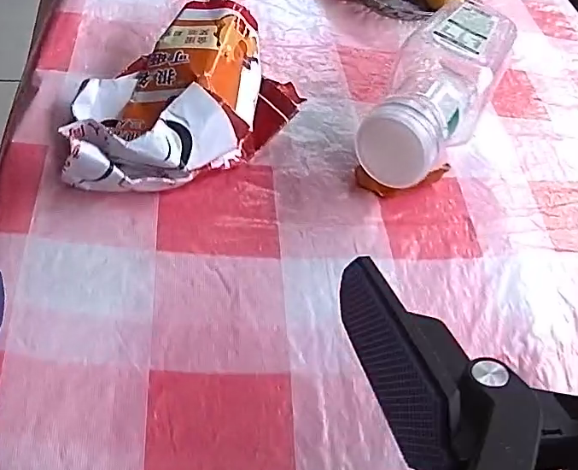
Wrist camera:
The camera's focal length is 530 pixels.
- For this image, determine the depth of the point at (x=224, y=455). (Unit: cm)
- 18.5 cm.
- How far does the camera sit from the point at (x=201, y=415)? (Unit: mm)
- 191 mm.
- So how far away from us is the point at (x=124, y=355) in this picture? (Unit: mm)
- 195 mm.
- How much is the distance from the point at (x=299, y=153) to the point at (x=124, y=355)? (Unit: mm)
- 139 mm.
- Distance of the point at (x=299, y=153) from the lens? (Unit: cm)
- 27.5 cm.
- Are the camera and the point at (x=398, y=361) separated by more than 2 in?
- Yes.
